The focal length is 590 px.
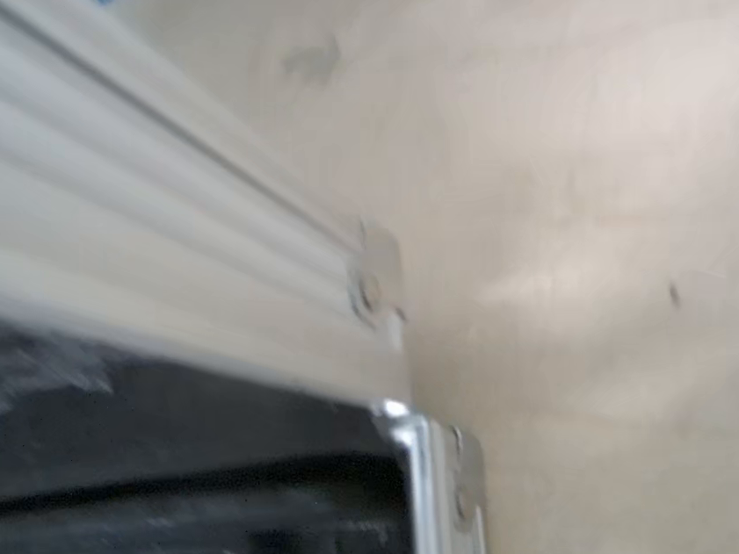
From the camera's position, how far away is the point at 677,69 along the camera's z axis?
0.467ft

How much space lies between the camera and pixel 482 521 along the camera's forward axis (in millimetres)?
127

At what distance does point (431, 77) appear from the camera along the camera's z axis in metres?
0.179

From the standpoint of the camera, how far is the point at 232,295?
0.073 metres

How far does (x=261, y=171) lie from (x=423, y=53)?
0.115 meters

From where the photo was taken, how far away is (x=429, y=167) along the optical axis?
0.170m

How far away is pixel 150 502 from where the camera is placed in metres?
0.145

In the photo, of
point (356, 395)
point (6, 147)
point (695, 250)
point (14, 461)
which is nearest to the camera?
point (6, 147)

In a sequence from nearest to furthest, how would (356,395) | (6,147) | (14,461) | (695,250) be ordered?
(6,147)
(356,395)
(695,250)
(14,461)

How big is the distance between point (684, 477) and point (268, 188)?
0.320 feet

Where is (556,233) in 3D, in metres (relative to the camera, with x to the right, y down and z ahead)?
(0.046, -0.009, 0.144)

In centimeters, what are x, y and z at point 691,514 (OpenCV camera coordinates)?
(6.5, 4.5, 11.1)

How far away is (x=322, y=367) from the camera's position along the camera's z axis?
8.7 cm

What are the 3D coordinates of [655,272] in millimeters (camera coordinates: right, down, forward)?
(65, 0, 130)

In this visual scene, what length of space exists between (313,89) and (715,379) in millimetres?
145

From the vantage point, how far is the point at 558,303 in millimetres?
139

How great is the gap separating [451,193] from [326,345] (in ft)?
0.279

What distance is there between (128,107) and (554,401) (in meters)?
0.104

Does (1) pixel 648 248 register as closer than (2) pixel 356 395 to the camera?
No

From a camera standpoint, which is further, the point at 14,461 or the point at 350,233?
the point at 14,461

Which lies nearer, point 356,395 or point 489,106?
point 356,395

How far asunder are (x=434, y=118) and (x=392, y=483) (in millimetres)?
97

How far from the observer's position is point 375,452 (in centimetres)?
11.6
